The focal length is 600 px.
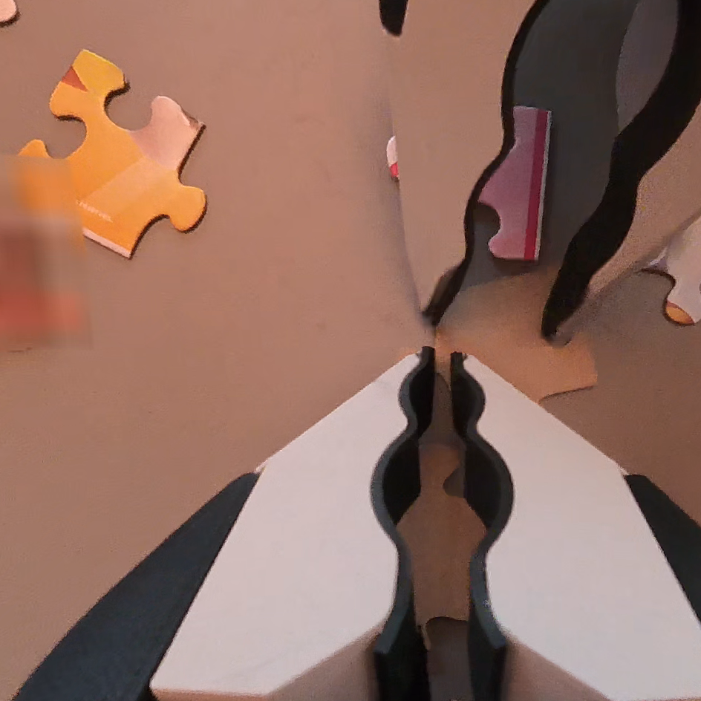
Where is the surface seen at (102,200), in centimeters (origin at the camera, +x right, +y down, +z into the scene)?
(-5.7, -3.4, 16.4)

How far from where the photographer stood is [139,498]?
0.153 metres

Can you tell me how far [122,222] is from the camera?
0.534 ft

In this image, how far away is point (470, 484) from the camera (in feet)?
0.343

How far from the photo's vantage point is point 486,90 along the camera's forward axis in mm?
106

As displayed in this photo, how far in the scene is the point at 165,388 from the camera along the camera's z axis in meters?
0.157

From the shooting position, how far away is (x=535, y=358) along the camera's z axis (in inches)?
6.08

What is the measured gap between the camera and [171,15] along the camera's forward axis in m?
0.171

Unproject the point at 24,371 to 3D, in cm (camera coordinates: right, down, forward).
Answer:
(-7.5, 0.7, 15.9)

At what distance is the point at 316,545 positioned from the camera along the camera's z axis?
0.081 meters

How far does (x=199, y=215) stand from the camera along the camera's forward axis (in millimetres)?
162
